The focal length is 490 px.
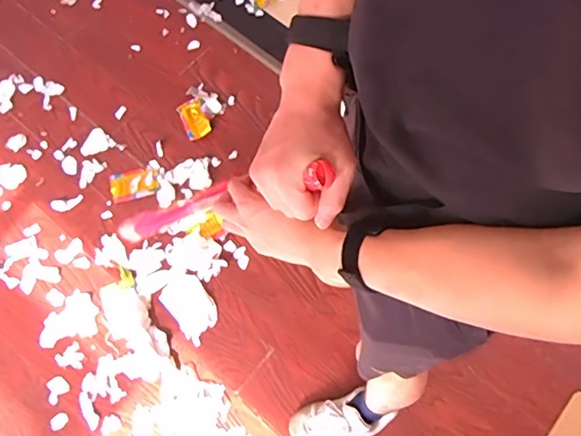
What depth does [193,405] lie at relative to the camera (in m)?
1.212

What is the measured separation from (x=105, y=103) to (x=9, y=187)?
379 millimetres

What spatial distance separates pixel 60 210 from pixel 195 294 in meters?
0.476

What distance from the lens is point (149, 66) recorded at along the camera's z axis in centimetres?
161.0

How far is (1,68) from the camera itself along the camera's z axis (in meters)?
1.595

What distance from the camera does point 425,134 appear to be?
0.332 meters

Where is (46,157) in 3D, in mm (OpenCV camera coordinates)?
(-747, -186, 1497)

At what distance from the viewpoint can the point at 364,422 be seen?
1117 millimetres

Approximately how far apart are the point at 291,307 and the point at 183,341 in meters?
0.299

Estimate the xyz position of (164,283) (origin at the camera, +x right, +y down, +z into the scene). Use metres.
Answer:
(-0.344, 0.179, 1.340)

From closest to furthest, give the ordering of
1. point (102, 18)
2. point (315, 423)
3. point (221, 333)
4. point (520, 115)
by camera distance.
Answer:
point (520, 115)
point (315, 423)
point (221, 333)
point (102, 18)

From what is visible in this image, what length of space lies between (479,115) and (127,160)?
1346mm

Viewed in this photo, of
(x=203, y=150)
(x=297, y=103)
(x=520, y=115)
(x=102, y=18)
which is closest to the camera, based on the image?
(x=520, y=115)

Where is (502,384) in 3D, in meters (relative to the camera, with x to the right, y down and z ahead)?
(0.568, 0.445, 1.312)

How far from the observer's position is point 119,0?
1.701 m

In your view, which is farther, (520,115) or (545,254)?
(545,254)

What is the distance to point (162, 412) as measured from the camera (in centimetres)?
120.9

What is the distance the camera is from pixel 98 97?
1.559 meters

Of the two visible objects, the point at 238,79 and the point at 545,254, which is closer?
the point at 545,254

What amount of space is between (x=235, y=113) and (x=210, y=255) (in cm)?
46.7

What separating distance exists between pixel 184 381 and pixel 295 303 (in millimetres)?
351

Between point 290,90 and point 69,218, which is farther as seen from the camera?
point 69,218

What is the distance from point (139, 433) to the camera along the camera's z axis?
3.924 feet
